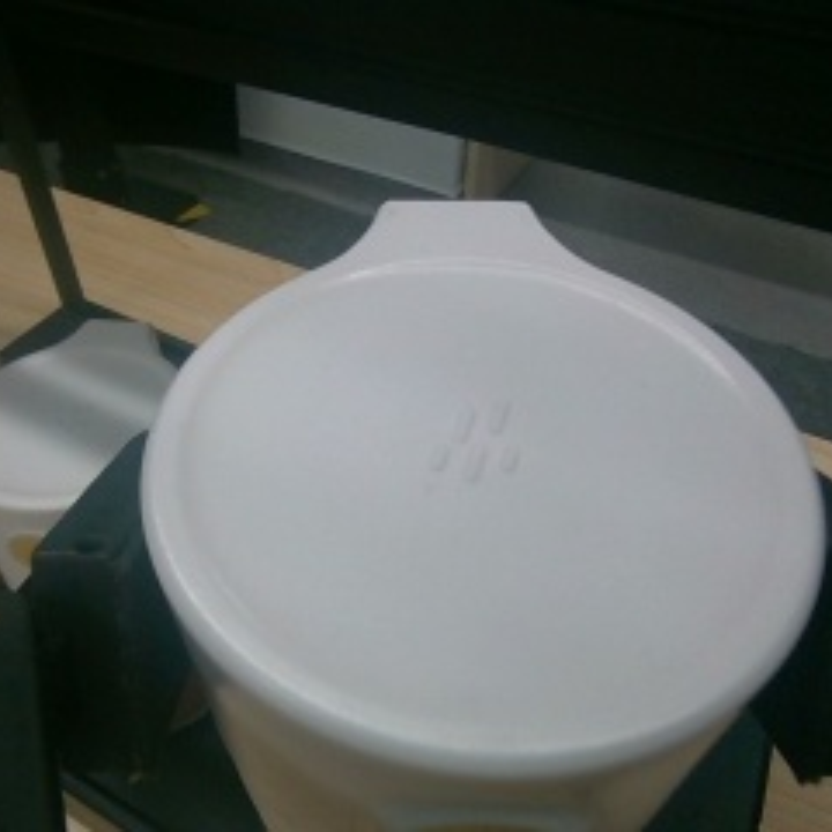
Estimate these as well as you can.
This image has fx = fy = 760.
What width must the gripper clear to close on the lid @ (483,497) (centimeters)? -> 6.4 centimeters
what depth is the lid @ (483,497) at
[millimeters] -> 72 millimeters
